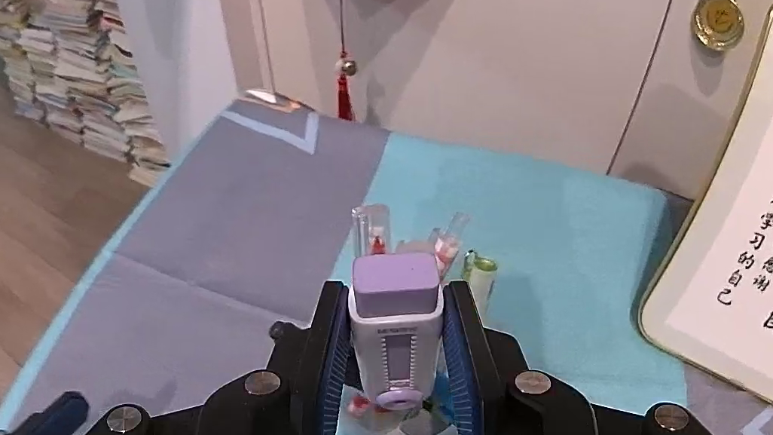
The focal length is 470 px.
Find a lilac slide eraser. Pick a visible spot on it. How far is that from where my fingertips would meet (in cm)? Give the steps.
Where the fingertips would meet: pixel (399, 302), depth ≈ 12.9 cm
Lilac slide eraser: pixel (392, 284), depth ≈ 10.7 cm
Forward = object depth − fingertip depth = 10.7 − 12.9 = -2.2 cm
Right of the fingertips ≈ -0.2 cm
Down from the fingertips ≈ -1.1 cm
Total distance = √(forward² + right² + down²) = √((-2.2)² + (-0.2)² + (-1.1)²) = 2.5 cm
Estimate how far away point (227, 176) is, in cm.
36.9
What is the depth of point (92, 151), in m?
1.154
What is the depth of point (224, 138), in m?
0.404
